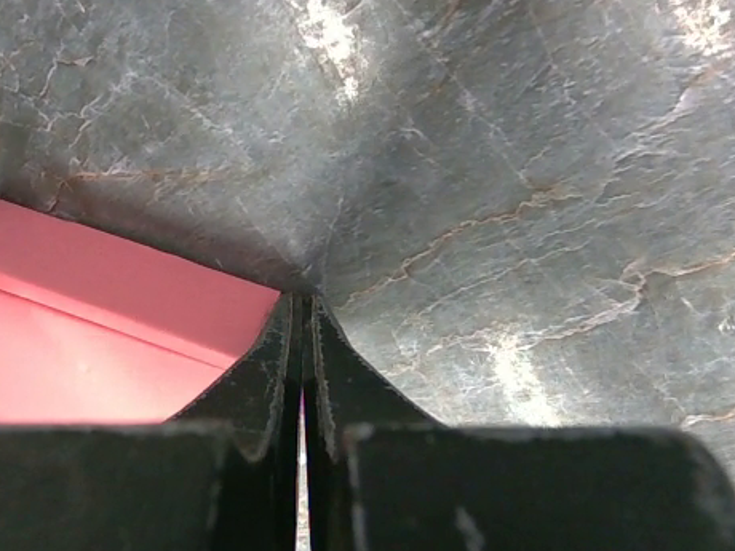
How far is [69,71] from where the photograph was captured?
12.5 centimetres

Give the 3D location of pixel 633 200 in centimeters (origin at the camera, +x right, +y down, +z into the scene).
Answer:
(4.9, -1.4, 11.9)

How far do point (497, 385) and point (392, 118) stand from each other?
7.1 centimetres

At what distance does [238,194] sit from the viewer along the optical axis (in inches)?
5.34

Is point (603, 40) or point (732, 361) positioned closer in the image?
point (603, 40)

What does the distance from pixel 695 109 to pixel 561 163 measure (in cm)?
2.3

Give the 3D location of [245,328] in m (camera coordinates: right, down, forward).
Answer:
(-0.027, 0.011, 0.137)

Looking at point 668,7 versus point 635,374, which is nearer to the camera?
point 668,7

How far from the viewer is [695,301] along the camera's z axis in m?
0.13

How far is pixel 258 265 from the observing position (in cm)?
14.7

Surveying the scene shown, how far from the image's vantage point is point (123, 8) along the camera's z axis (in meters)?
0.11

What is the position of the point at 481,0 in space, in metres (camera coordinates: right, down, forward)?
(0.019, -0.046, 0.102)

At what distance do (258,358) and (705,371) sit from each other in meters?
0.10

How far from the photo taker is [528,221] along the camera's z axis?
12.6 centimetres

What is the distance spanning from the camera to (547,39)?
104mm

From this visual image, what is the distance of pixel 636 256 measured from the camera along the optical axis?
0.414ft

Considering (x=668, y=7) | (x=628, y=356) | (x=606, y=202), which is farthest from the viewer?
(x=628, y=356)

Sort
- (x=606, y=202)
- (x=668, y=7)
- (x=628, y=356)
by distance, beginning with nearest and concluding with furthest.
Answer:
(x=668, y=7) → (x=606, y=202) → (x=628, y=356)

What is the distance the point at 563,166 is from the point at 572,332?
1.59 inches

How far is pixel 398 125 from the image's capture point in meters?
0.12

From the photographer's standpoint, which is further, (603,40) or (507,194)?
(507,194)

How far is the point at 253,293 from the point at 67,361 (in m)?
0.05

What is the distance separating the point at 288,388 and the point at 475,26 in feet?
0.22
